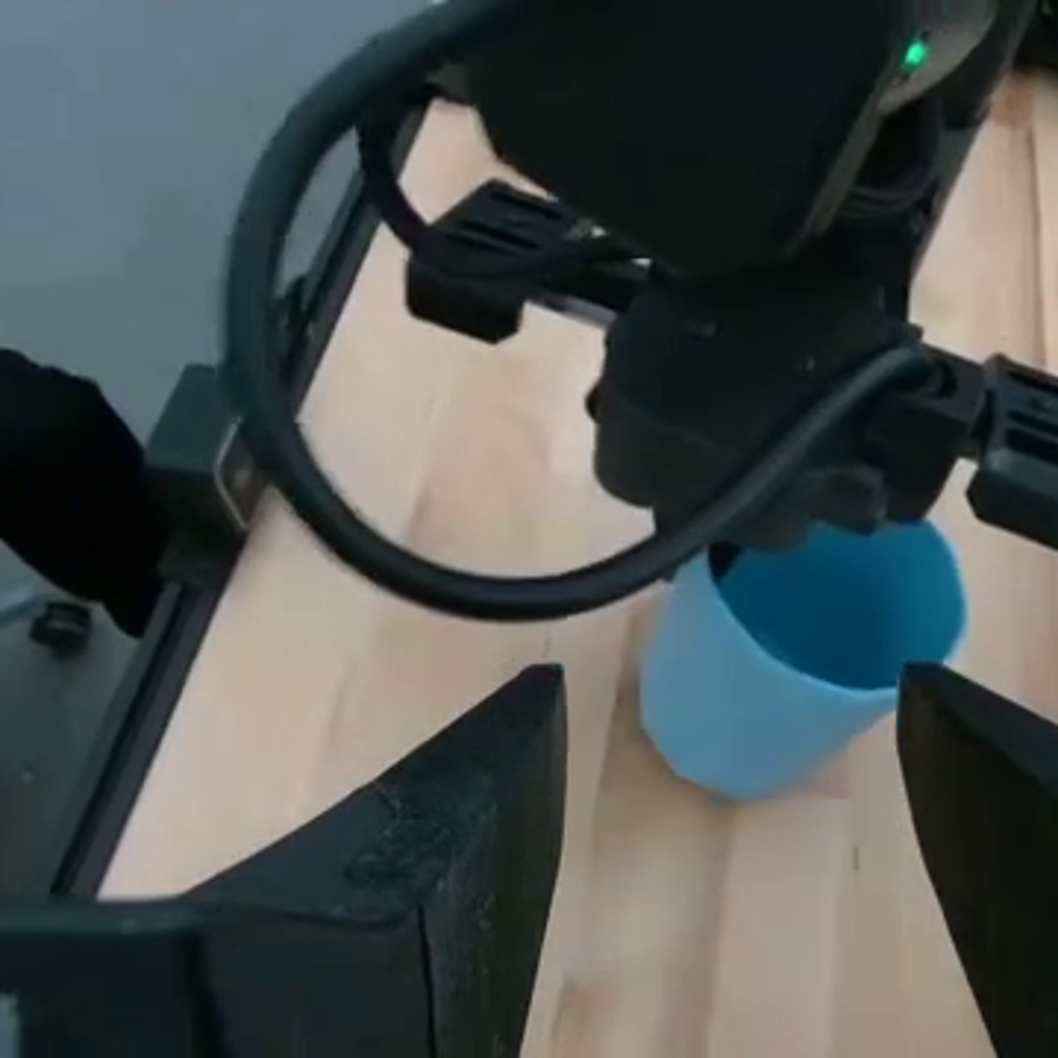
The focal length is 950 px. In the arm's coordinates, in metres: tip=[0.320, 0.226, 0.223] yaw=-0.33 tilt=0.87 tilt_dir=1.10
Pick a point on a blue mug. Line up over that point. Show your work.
Blue mug: pixel (815, 689)
Going straight down, the gripper lands at: (568, 927)
Offset right in the image ≈ 0.058 m
Offset up in the image ≈ 0.053 m
Image right, in the arm's axes = (cos(yaw), sin(yaw)) = (cos(-0.33), sin(-0.33)) = (0.946, -0.324)
Image up, in the arm's axes = (-sin(yaw), cos(yaw)) = (0.324, 0.946)
Move = offset right × image right + offset up × image up = 0.058 × (0.946, -0.324) + 0.053 × (0.324, 0.946) = (0.072, 0.031) m
New position = tip + move = (0.320, 0.226) + (0.072, 0.031) = (0.392, 0.257) m
Distance to move = √(0.072² + 0.031²) = 0.078 m
Lined up before moving (within 0.02 m)? 0.078 ≥ 0.02, so no
